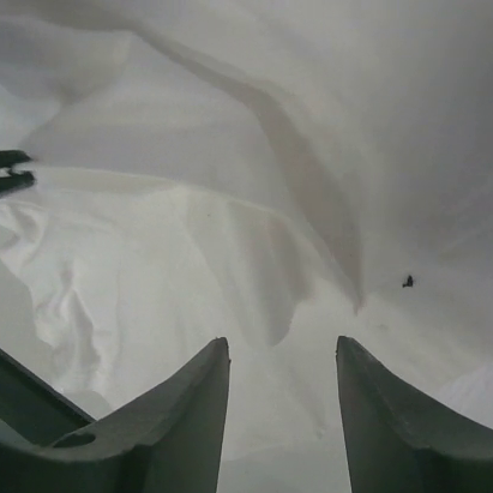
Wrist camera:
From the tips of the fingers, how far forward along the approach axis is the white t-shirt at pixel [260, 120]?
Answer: 2.9 in
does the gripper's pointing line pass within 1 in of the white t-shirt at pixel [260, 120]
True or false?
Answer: false
